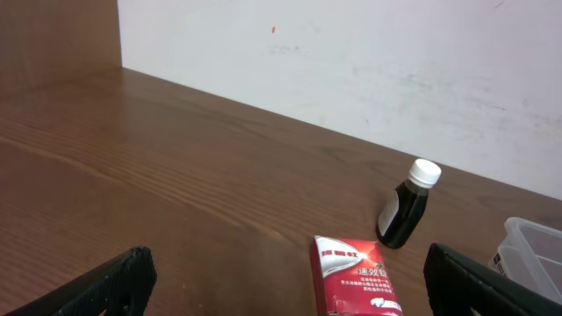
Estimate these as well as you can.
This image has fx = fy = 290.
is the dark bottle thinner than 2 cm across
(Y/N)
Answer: N
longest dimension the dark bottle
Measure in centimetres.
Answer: 11.5 cm
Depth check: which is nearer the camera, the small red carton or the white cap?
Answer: the small red carton
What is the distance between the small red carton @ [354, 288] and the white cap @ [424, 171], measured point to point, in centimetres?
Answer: 14.8 cm
